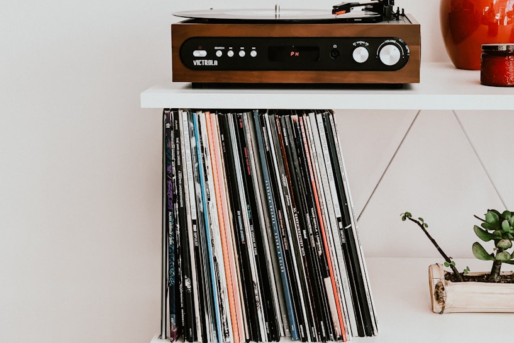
Query: Find the depth of the vinyl record on platter.
Result: 1.38 metres.
Query: Are the camera and the wooden record player body separated by more than 1 metre?
Result: Yes.
Query: What's the depth of the record player in this frame?
Result: 1.34 metres.
Query: Along the optical axis, what's the offset from the jar lid at pixel (508, 47) to the point at (72, 76)?
Result: 0.41 metres.
Query: Need to know if the point at (27, 177) is further from the camera than the point at (509, 7).
Result: Yes.
Query: Need depth of the point at (122, 262) from the camera.
Result: 1.80 metres.
